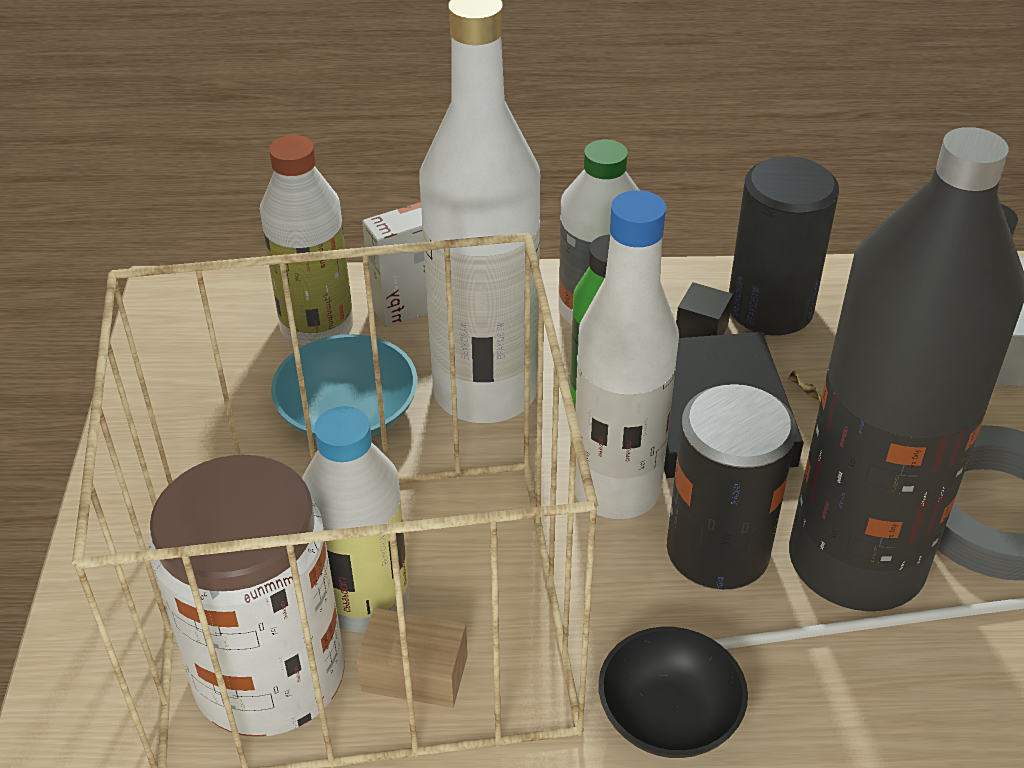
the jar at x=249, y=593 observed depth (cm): 65.7
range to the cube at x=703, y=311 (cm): 96.2
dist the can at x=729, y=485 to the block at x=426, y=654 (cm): 19.8
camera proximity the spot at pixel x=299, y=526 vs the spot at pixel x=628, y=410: spot at pixel x=299, y=526
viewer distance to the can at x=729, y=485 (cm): 74.9
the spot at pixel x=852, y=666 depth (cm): 78.0
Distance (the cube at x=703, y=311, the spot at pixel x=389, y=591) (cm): 33.1
